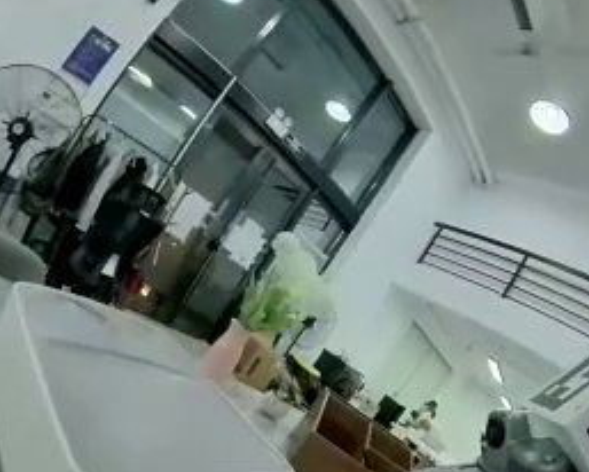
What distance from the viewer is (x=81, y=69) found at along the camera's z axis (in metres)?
2.783

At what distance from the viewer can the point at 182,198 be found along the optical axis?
3731 millimetres

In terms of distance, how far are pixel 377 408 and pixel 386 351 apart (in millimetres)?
1065

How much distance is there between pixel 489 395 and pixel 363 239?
156.77 inches

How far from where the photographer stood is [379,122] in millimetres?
5328

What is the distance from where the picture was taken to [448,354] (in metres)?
6.330

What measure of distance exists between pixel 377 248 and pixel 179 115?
317.5 centimetres

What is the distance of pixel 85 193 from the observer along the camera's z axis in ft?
8.887

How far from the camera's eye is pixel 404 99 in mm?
5287

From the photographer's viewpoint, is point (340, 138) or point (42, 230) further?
point (340, 138)

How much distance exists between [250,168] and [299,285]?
12.531 ft

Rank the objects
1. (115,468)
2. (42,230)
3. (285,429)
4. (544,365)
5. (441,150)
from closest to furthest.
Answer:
(115,468)
(285,429)
(42,230)
(544,365)
(441,150)

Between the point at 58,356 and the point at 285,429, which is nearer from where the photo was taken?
the point at 58,356

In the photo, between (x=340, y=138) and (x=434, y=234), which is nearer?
(x=340, y=138)

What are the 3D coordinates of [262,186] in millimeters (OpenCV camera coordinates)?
(-375, -596, 4331)

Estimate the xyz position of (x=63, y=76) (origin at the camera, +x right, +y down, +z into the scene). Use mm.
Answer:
(-1862, -1504, 2696)

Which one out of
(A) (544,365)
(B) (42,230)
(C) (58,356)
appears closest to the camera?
(C) (58,356)

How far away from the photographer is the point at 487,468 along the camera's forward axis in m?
0.151

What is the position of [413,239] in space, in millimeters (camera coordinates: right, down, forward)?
(1900, -5, 5676)

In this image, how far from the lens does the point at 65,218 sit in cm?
258.8

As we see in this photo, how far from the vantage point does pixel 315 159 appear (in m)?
4.693

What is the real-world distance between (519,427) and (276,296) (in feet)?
1.276

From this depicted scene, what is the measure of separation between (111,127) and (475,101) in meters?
4.608
